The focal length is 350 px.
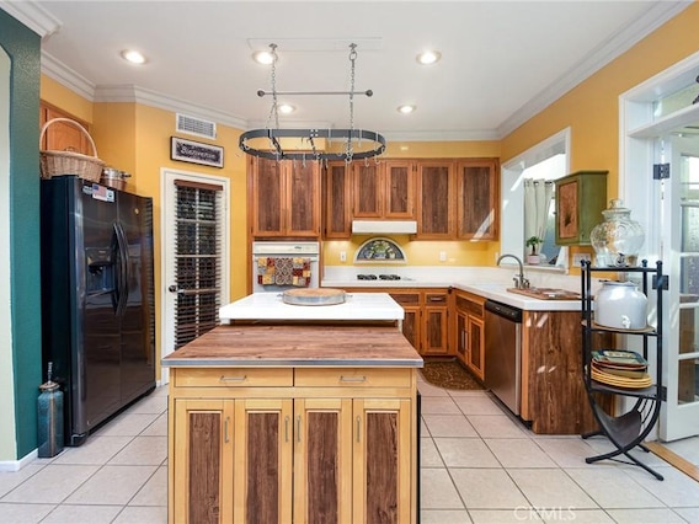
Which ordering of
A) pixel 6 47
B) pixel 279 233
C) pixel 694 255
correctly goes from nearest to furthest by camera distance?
pixel 6 47
pixel 694 255
pixel 279 233

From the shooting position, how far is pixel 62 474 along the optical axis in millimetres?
1962

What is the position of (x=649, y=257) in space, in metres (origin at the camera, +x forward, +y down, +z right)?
(2.41, -0.03, 1.96)

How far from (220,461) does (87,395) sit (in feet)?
5.00

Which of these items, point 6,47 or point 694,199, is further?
point 694,199

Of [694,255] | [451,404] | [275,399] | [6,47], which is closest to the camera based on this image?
[275,399]

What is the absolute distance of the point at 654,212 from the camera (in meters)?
2.42

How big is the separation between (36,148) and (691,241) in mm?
4207

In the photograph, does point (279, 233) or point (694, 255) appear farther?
point (279, 233)

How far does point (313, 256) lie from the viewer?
154 inches

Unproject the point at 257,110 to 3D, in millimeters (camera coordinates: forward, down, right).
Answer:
(3563, -1553, -944)

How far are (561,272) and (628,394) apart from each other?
127 cm

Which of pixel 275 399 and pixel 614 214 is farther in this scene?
pixel 614 214

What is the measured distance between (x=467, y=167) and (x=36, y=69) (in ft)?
13.2

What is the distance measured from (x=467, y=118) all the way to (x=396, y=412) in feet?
11.4

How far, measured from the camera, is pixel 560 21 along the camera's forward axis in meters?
2.29

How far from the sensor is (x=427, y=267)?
4536 mm

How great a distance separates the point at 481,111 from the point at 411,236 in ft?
5.06

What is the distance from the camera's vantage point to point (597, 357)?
2.26 metres

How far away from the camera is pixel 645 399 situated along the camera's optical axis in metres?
2.22

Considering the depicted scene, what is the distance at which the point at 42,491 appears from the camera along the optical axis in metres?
1.82

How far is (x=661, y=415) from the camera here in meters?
2.42

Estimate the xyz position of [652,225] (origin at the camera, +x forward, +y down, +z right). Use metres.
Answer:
(2.41, -0.24, 1.98)
